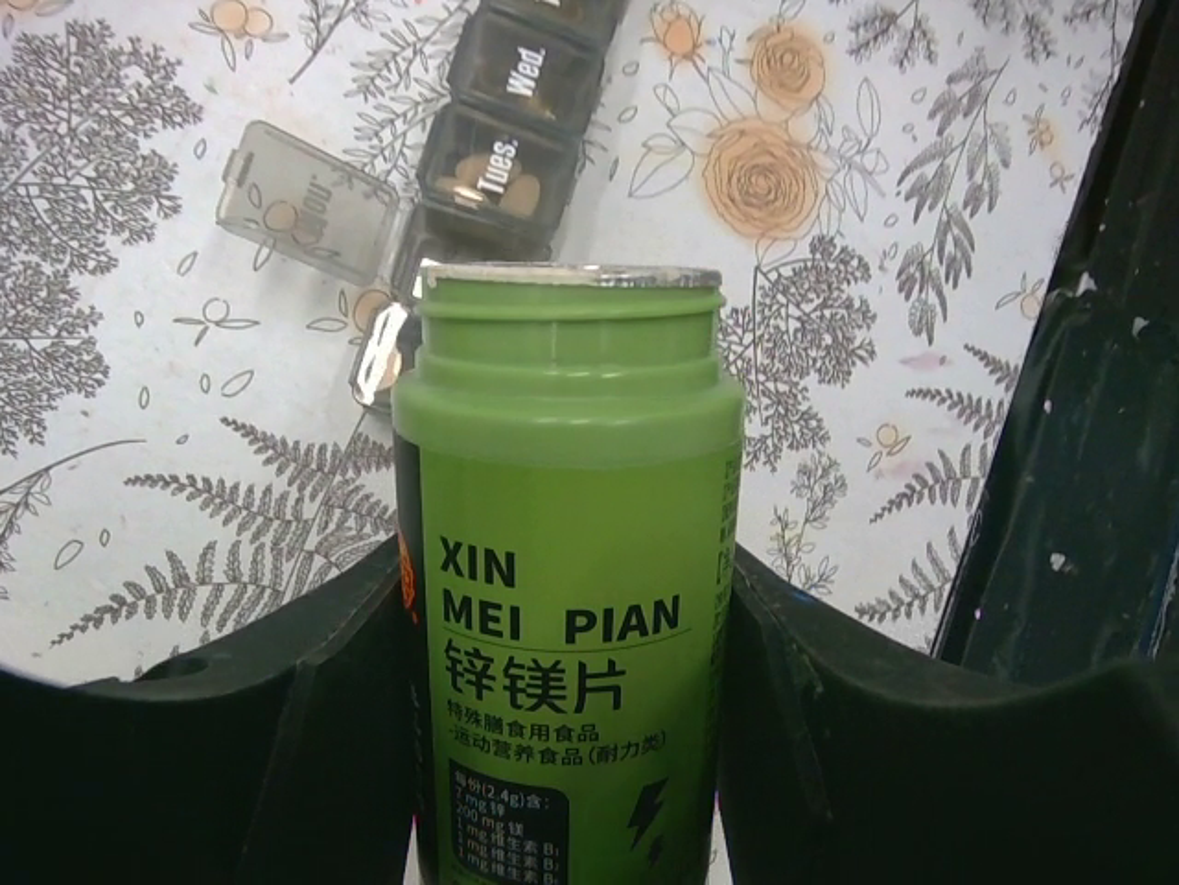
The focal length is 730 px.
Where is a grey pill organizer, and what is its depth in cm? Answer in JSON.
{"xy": [498, 170], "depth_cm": 19.2}
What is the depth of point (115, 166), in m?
0.19
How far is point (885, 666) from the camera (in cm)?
7.5
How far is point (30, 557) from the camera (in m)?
0.18
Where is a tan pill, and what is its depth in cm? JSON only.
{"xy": [522, 198], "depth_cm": 19.5}
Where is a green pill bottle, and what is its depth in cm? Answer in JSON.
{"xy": [571, 410], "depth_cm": 8.1}
